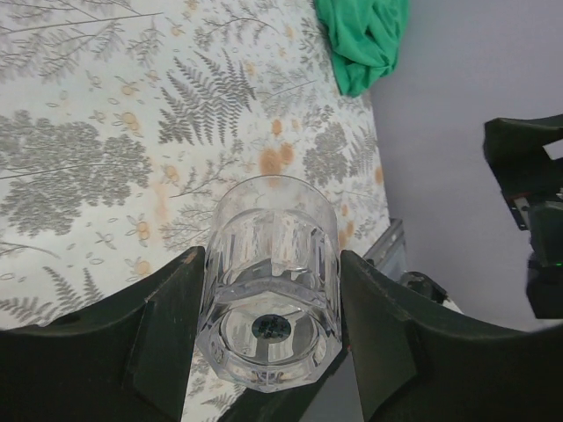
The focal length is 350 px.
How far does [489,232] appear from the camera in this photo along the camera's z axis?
720 millimetres

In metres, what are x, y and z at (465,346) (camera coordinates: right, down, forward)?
(0.026, 0.018, 0.046)

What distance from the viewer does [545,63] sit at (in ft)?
1.883

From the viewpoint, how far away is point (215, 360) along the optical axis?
0.398 feet

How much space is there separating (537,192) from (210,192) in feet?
1.069

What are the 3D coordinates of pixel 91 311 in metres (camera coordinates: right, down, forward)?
(-0.042, 0.023, 0.080)

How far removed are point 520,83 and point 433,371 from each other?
0.729 meters

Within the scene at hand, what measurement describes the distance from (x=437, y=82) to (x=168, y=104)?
1.860ft

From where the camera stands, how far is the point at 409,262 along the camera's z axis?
854mm

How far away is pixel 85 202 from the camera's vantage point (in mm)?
270

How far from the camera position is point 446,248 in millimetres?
786

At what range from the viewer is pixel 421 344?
60 millimetres

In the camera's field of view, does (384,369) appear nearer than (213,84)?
Yes

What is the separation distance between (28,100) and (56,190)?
65 millimetres

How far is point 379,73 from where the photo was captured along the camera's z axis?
58.6cm

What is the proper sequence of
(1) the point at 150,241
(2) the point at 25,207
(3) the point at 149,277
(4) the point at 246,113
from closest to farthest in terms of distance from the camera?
(3) the point at 149,277
(2) the point at 25,207
(1) the point at 150,241
(4) the point at 246,113

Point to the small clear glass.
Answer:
(268, 281)

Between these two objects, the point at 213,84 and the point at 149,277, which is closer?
the point at 149,277
